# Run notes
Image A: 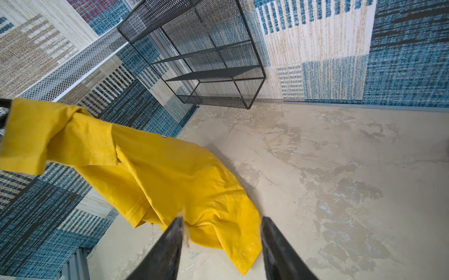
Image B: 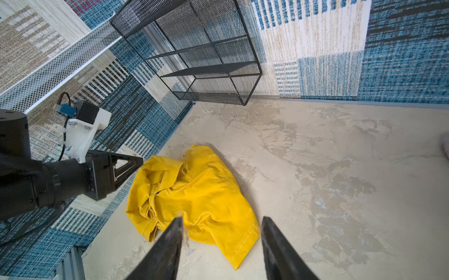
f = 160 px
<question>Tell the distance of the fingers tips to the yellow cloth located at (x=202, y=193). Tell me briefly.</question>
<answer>It's 31 centimeters.</answer>
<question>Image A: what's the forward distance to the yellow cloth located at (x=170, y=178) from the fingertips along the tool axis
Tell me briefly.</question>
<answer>About 17 centimeters, forward only.</answer>
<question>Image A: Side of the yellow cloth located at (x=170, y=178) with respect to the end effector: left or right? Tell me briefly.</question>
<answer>For the yellow cloth located at (x=170, y=178), it's left.</answer>
